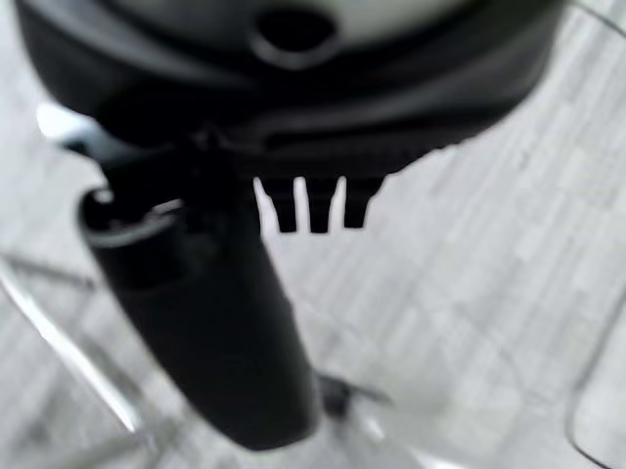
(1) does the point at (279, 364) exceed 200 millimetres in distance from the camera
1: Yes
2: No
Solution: 2
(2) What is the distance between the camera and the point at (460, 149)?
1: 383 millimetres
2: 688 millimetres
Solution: 2
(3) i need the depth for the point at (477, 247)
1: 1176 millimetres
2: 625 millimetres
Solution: 2
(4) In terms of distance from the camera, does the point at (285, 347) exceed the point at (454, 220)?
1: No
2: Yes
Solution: 1
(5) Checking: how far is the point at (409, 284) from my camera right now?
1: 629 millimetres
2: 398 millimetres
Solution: 1
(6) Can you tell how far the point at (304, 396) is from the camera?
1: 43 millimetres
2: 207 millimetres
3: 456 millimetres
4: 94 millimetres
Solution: 4
